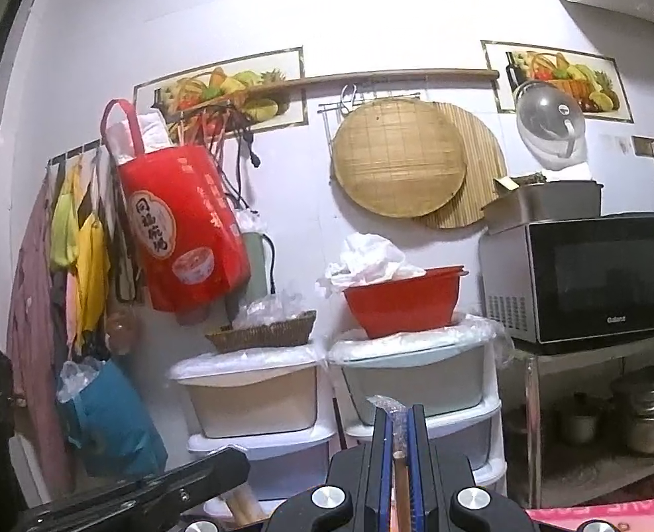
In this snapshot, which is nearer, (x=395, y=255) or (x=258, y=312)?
(x=258, y=312)

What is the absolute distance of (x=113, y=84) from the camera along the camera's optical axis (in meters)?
1.224

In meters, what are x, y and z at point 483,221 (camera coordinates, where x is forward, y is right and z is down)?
(1.120, 0.449, -0.136)

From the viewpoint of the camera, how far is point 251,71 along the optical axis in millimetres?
1186

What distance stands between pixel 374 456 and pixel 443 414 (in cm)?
75.4

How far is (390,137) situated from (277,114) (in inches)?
13.59

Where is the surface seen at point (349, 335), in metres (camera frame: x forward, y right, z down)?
(1.005, 0.055, 0.172)

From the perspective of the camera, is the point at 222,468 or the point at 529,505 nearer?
the point at 222,468

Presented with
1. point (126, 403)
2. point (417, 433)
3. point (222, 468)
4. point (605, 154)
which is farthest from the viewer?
point (605, 154)

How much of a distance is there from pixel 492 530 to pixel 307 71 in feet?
4.266

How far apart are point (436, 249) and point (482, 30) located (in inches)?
31.82

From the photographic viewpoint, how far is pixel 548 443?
3.147 feet

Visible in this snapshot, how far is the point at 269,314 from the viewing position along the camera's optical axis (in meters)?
0.860

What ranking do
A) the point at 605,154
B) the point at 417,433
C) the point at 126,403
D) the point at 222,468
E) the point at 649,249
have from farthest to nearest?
the point at 605,154
the point at 126,403
the point at 649,249
the point at 222,468
the point at 417,433

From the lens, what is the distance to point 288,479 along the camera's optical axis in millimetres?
807

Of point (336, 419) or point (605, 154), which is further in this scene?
point (605, 154)

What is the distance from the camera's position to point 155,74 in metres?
1.210

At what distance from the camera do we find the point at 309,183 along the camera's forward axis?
1153mm

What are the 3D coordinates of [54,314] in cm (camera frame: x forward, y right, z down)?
(106.9, -87.0, 11.5)

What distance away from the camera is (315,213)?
3.765 ft

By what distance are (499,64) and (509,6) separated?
302 mm

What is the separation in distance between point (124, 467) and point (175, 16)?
1491 mm

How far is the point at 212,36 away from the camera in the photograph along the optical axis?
1207mm
